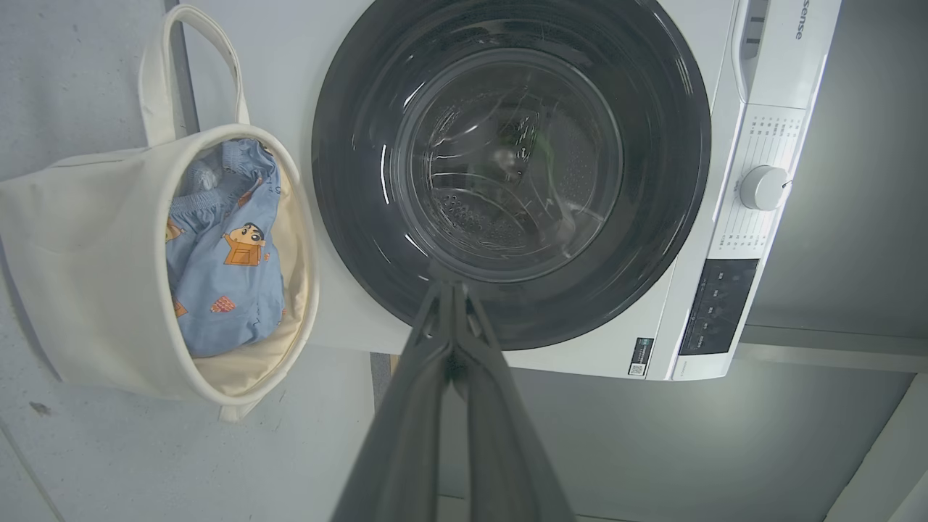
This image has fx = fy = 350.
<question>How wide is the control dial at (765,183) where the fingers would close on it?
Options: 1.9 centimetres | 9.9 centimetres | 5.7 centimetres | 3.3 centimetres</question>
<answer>5.7 centimetres</answer>
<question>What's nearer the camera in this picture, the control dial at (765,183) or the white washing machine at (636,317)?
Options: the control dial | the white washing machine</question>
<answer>the control dial</answer>
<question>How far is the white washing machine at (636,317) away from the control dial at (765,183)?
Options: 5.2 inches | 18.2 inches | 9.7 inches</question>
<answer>9.7 inches</answer>
